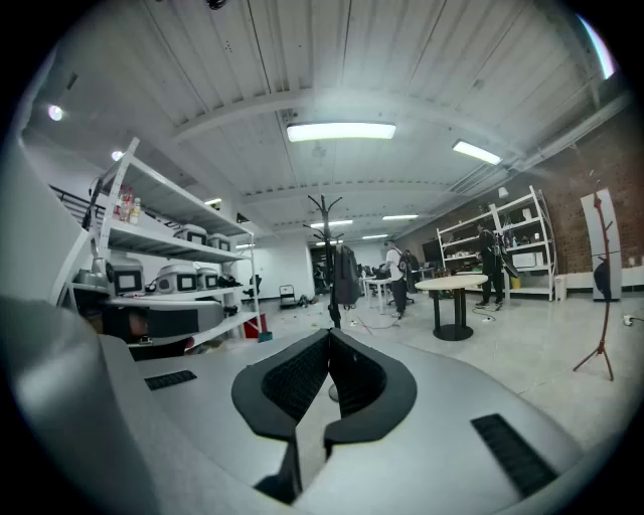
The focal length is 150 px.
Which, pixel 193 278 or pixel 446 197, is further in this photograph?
pixel 446 197

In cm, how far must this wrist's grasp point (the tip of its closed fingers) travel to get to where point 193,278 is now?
152.9

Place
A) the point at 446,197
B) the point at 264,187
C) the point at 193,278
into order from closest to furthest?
the point at 193,278 → the point at 264,187 → the point at 446,197

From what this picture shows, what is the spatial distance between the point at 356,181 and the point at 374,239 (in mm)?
2663

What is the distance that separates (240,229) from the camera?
1824 mm

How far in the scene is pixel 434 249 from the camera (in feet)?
13.236

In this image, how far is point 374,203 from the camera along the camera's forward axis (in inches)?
143.65

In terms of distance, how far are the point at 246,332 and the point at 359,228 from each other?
13.469ft

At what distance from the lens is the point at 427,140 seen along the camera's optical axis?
158.4 cm

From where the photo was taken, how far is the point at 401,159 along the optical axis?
2046mm

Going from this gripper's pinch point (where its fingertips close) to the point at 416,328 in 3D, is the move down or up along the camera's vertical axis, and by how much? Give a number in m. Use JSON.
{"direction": "down", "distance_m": 0.988}

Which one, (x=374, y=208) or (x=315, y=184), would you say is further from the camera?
(x=374, y=208)

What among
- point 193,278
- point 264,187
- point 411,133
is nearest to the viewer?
point 193,278

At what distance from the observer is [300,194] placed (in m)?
2.670

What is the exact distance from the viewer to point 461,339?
48.02 inches

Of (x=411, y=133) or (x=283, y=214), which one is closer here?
(x=411, y=133)

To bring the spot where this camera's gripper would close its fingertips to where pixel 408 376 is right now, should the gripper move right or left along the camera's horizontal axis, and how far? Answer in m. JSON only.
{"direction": "right", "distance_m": 0.041}

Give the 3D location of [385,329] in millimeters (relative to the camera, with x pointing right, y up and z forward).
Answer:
(879, -1112, 2135)

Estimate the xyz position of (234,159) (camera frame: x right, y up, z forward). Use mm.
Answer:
(-1298, 1359, 1680)

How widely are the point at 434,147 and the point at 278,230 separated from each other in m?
4.267

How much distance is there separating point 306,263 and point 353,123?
432.6 cm

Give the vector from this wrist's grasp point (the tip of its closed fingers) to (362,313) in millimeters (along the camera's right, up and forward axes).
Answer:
(760, -1192, 3117)

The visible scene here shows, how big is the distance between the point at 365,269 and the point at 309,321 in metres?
2.294

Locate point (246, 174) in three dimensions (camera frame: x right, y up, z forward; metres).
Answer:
(-1.317, 1.322, 2.055)

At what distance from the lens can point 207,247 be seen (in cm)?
115.6

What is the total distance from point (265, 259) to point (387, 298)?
4.145 m

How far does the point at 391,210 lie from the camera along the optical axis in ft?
13.613
